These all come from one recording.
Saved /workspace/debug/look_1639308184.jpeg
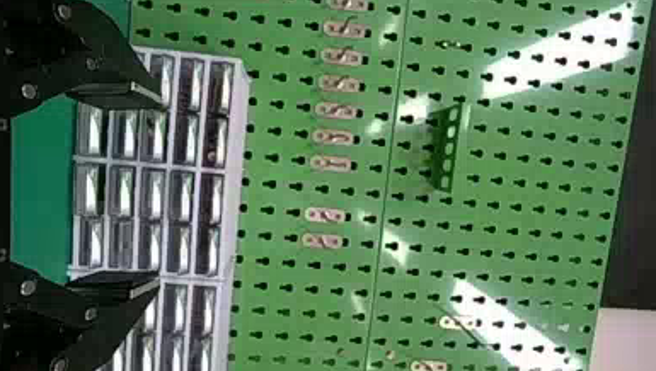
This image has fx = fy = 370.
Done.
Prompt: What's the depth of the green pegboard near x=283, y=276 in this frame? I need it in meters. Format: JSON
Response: {"answer_m": 0.796}

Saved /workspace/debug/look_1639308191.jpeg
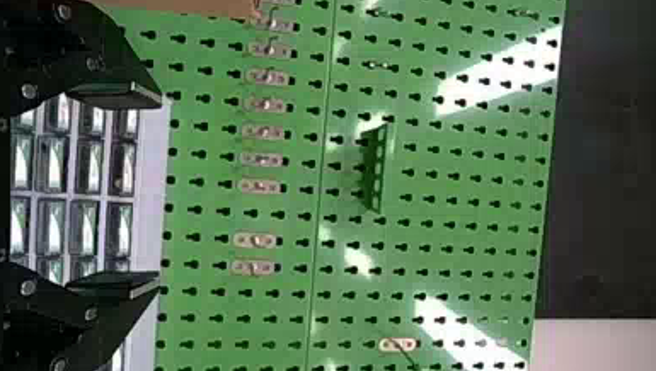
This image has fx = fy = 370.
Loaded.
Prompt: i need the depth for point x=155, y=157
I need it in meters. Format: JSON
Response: {"answer_m": 0.642}

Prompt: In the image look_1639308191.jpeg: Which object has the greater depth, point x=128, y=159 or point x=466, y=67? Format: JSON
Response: {"answer": "point x=466, y=67"}

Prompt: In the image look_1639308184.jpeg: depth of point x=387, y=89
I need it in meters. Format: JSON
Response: {"answer_m": 0.806}

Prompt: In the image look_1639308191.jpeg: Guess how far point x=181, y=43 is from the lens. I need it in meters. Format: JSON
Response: {"answer_m": 0.741}

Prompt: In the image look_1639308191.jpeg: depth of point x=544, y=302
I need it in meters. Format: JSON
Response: {"answer_m": 1.009}

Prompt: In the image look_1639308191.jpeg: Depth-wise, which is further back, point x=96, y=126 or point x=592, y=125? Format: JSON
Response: {"answer": "point x=592, y=125"}

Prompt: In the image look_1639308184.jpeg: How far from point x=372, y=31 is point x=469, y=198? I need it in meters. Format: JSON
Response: {"answer_m": 0.418}

